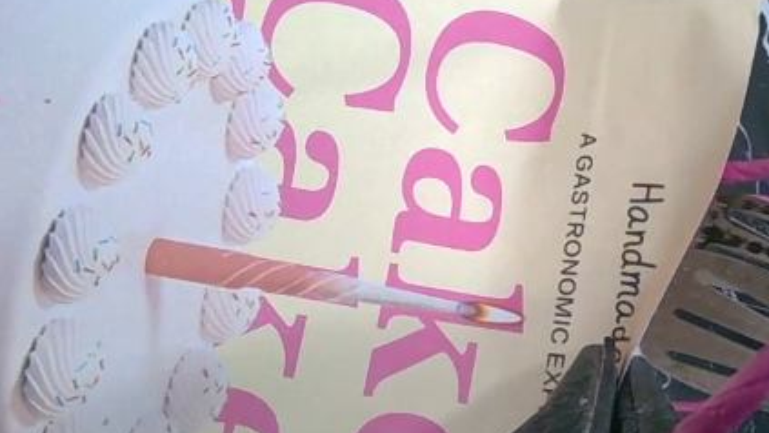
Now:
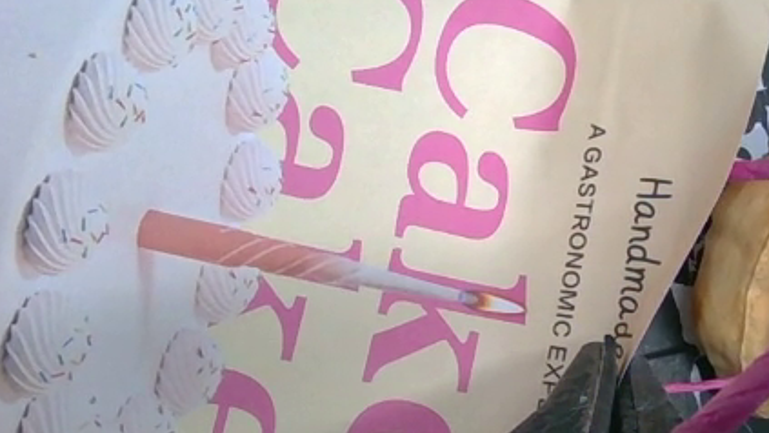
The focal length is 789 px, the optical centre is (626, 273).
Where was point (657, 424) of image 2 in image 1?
on the gripper
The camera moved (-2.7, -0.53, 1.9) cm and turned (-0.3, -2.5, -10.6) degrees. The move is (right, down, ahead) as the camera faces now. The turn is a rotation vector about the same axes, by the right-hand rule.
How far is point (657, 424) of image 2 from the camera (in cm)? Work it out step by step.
Match in image 1: it moves with the camera, so can't triangulate
Depth by eye ≈ 10.5 cm
